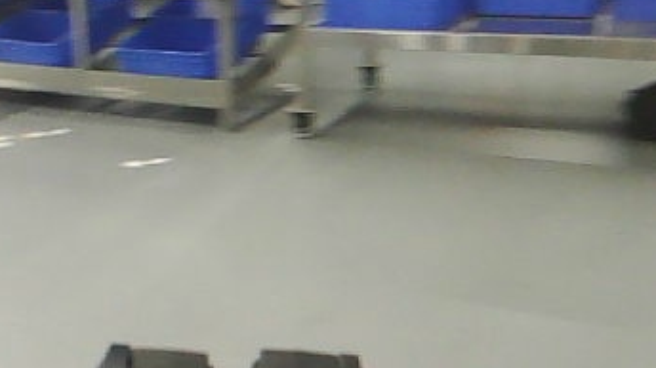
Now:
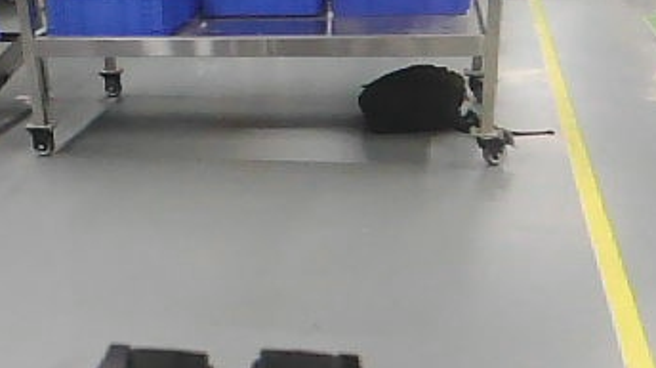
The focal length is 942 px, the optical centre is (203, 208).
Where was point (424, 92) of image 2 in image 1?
out of view
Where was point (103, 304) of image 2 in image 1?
[346, 273]
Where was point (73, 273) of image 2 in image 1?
[321, 244]
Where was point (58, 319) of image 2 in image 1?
[303, 281]
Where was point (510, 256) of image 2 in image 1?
out of view
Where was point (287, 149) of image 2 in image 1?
[545, 151]
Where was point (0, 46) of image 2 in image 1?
[271, 36]
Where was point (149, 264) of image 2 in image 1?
[393, 243]
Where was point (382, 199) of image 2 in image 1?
[642, 207]
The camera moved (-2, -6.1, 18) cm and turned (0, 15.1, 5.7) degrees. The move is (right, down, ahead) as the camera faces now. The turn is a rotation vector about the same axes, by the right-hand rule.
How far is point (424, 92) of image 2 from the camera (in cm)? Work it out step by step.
In image 1: out of view, so can't triangulate
Estimated depth ≈ 303.3 cm
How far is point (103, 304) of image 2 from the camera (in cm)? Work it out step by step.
In image 1: (346, 273)
Lens distortion: small
With the camera's turn undone = (346, 273) rotated by (0, -15.1, -5.7) degrees = (102, 271)
Shift in y = 271 - 304 = -33 px
Pixels from centre = 271 - 208 = 63 px
Depth = (focal length · move down - pixels from centre · move ahead) / shift = (942 · (-6.1) - 63 · 18) / (-33) = (-5746.2 - 1134) / (-33) = -6880.2 / (-33) = 208.5 cm
